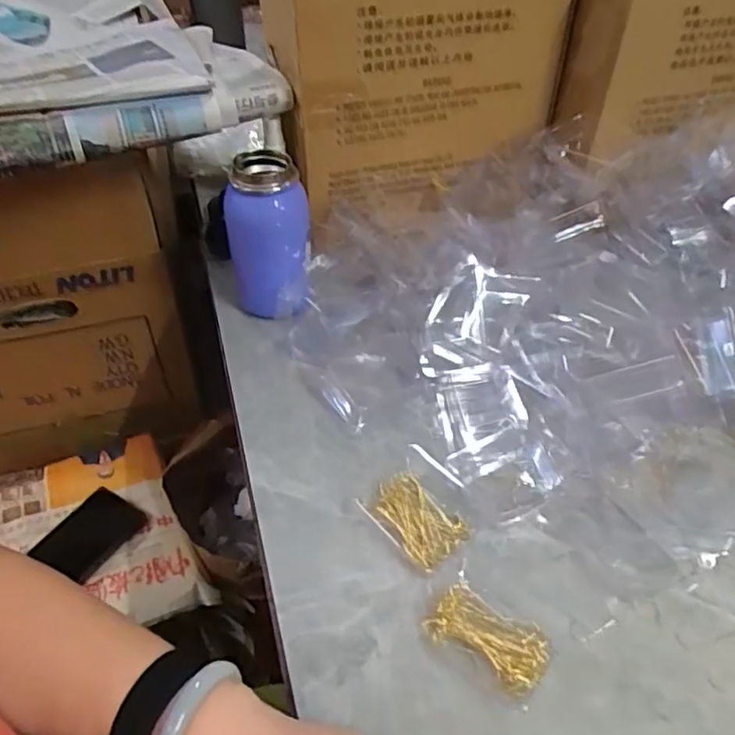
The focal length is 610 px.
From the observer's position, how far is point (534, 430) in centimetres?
48.3

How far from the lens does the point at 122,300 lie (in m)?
0.729

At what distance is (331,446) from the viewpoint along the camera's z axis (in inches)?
19.18

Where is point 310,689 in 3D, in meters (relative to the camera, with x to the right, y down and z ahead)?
(-0.033, 0.189, 0.358)

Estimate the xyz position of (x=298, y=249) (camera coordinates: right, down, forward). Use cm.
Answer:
(-6.3, -10.8, 55.8)

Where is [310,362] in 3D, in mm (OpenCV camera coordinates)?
(-52, -5, 557)

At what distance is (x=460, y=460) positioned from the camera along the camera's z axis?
0.471 m

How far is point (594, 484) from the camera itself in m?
0.456

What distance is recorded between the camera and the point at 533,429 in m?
0.483

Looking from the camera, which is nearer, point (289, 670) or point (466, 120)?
point (289, 670)

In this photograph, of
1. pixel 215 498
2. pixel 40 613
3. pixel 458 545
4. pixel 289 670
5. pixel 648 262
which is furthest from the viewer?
pixel 215 498

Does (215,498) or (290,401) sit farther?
(215,498)

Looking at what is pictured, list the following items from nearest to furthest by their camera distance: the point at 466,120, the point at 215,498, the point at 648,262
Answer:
the point at 648,262, the point at 466,120, the point at 215,498

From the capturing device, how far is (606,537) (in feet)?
1.413

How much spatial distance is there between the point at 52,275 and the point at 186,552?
351 millimetres

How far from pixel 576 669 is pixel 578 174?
465 millimetres

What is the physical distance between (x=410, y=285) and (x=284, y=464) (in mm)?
220

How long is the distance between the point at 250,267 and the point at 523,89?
340 millimetres

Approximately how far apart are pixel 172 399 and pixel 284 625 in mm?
555

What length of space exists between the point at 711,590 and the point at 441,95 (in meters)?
0.499

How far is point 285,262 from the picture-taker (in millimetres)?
549

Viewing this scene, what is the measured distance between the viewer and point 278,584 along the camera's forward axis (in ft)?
1.318

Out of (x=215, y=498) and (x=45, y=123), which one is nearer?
(x=45, y=123)
